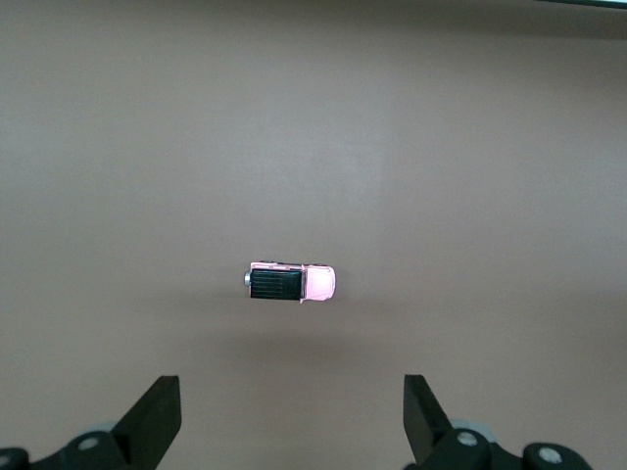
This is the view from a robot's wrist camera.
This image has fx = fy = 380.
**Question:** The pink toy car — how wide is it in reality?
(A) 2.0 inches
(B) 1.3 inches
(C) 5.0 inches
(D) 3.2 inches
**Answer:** A

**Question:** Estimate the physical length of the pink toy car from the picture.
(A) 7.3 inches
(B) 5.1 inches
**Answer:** B

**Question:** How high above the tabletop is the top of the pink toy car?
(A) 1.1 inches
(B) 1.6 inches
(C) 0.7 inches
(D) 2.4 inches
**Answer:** B

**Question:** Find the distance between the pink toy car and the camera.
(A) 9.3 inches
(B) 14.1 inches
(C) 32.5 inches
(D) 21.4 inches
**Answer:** D

